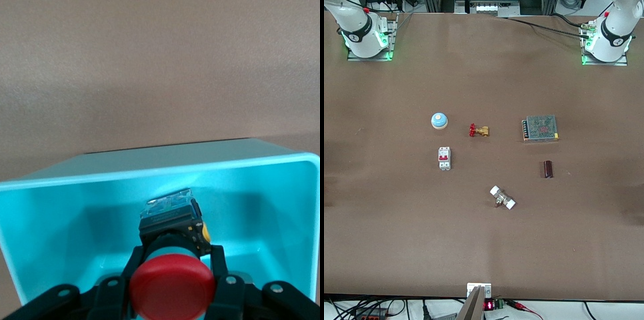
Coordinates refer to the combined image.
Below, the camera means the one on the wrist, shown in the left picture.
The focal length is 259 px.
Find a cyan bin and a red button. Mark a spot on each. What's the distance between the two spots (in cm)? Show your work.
Cyan bin: pixel (294, 199), depth ≈ 13.4 cm
Red button: pixel (172, 288), depth ≈ 11.1 cm
Difference across the image ≈ 7.1 cm
Depth difference = 13.4 - 11.1 = 2.3 cm
Distance = √(difference across the image² + depth difference²) = √(7.1² + 2.3²) = 7.5 cm
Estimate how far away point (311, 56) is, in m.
0.164
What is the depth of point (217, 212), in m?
0.191
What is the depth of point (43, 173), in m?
0.120
